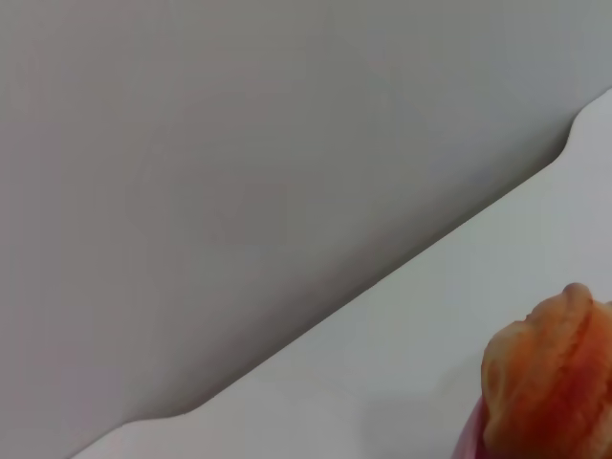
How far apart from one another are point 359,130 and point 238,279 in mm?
119

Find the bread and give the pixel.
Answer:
(553, 378)

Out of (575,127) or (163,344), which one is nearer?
(163,344)

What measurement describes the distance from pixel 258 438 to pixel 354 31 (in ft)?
0.807

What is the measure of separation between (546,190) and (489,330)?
4.66 inches

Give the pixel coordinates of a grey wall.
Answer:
(239,173)

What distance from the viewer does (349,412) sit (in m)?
0.356

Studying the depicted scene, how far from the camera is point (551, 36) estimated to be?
38.4 centimetres

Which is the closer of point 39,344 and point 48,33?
point 48,33

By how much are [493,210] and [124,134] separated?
10.40 inches

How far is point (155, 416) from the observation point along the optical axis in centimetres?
40.7

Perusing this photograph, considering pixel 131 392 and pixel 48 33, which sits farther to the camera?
pixel 131 392

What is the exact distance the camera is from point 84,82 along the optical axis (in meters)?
0.248

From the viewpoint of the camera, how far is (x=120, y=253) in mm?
311

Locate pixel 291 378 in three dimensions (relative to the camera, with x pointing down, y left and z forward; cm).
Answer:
(9.6, 0.5, 38.2)

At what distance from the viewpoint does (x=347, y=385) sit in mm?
368

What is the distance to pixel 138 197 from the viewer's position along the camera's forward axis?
295mm

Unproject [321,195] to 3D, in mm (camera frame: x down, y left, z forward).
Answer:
(-23, -14, 362)

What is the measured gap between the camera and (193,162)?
29.9 centimetres
